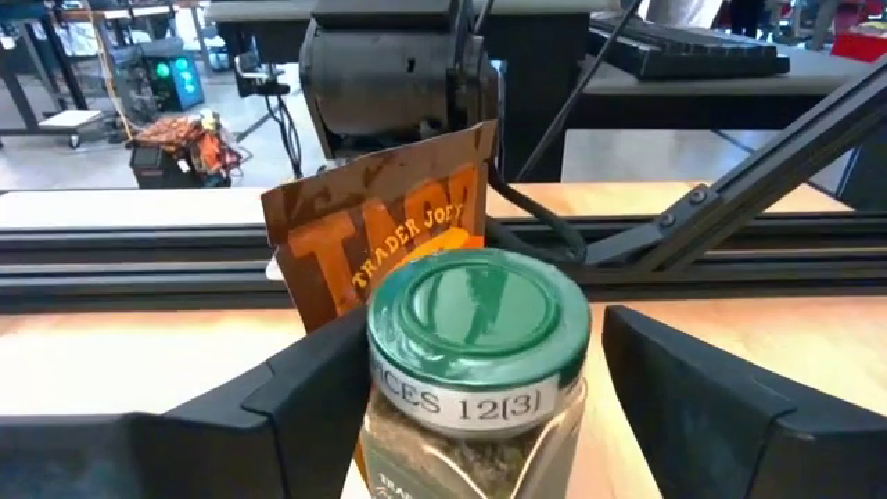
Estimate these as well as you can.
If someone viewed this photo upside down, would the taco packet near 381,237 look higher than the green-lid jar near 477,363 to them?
No
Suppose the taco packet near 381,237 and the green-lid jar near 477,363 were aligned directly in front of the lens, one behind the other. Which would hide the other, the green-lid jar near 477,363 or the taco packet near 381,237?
The green-lid jar
